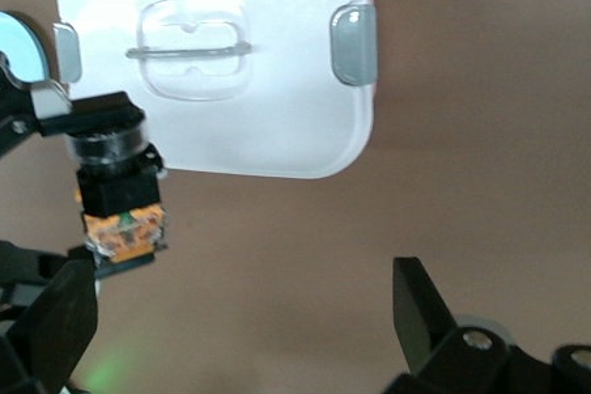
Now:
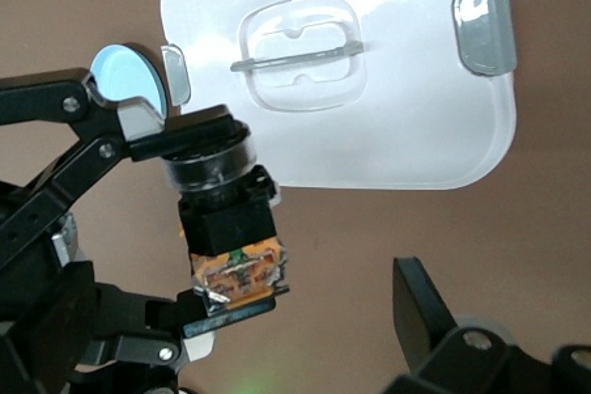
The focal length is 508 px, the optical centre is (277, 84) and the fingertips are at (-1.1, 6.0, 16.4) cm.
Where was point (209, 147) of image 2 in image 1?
[110, 128]
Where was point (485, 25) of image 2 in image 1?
[355, 43]
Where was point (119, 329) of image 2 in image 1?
[15, 278]
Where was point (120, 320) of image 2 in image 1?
[16, 270]
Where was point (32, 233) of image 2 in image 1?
out of view
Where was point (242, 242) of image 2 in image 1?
[131, 207]
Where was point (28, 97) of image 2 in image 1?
out of view
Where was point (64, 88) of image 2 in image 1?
out of view
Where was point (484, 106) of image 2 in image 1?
[348, 110]
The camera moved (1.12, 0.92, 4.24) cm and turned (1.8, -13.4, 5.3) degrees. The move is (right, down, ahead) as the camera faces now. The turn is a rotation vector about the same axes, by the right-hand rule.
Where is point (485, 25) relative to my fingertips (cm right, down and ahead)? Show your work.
Same point in image 1: (355, 43)
Lens distortion: small
Without the rotation = (355, 43) rotated by (-1.8, 13.4, -5.3) degrees = (479, 44)
Disparity in y = 44 - 25 = 19 px
Pixels from centre = 44 - 84 = -40 px
Depth = (focal length × move down - pixels from centre × move ahead) / disparity = (508 × 0.92 - (-40) × 4.24) / 19 = (467.36 - (-169.6)) / 19 = 636.96 / 19 = 33.5 cm
Right of the camera = (x - centre x) × depth / focal length = (485 - 277) × 33.5 / 508 = 13.7 cm
Down from the camera = (y - centre y) × depth / focal length = (25 - 84) × 33.5 / 508 = -3.9 cm
Offset = (right, down, depth) - fingertips = (13.7, -3.9, 33.5) - (-1.1, 6.0, 16.4) = (14.8, -9.9, 17.1) cm
Between the fingers? no
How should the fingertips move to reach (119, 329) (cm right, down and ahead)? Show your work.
Same point in image 1: (15, 278)
Lens distortion: small
Without the rotation = (15, 278) rotated by (-1.8, 13.4, -5.3) degrees = (167, 296)
Disparity in x = 167 - 119 = 48 px
Pixels from centre = 167 - 277 = -110 px
Depth = (focal length × move right - pixels from centre × move ahead) / disparity = (508 × 1.12 - (-110) × 4.24) / 48 = (568.96 - (-466.4)) / 48 = 1035.36 / 48 = 21.6 cm
Right of the camera = (x - centre x) × depth / focal length = (119 - 277) × 21.6 / 508 = -6.7 cm
Down from the camera = (y - centre y) × depth / focal length = (329 - 84) × 21.6 / 508 = 10.4 cm
Offset = (right, down, depth) - fingertips = (-6.7, 10.4, 21.6) - (-1.1, 6.0, 16.4) = (-5.6, 4.4, 5.2) cm
Between the fingers? no
